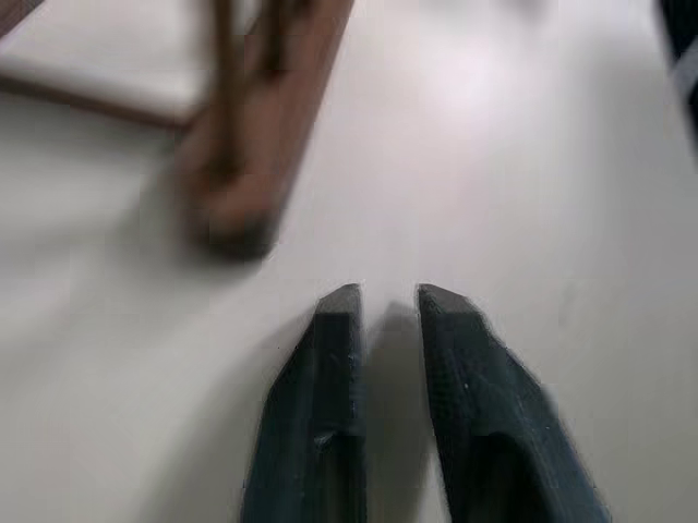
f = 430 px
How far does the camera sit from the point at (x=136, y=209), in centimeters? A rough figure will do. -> 11 cm
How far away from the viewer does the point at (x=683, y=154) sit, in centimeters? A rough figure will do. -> 18 cm
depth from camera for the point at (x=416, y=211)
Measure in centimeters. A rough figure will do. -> 13 cm
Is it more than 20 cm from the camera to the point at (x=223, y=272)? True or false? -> false
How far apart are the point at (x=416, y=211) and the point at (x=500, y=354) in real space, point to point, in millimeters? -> 65 mm
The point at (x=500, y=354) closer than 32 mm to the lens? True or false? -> false
